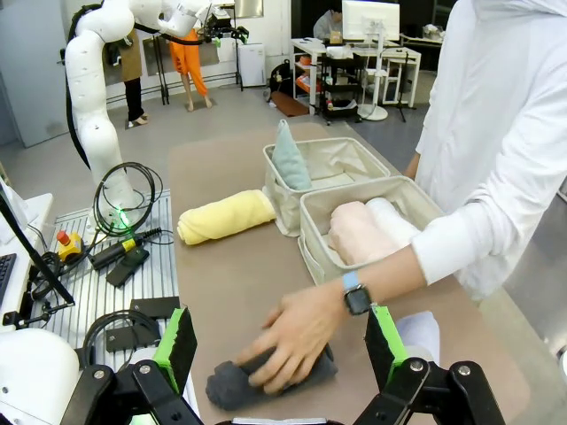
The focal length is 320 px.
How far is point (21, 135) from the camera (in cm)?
314.0
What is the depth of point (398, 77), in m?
3.29
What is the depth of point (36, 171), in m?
2.79
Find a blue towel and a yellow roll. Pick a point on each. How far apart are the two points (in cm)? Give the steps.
Blue towel: at (288, 161), depth ≈ 78.0 cm
Yellow roll: at (249, 208), depth ≈ 75.5 cm
Gap across the image ≈ 14.8 cm
Depth gap = 78.0 - 75.5 = 2.5 cm
Straight-line distance = √(gap across the image² + depth gap²) = √(14.8² + 2.5²) = 15.0 cm
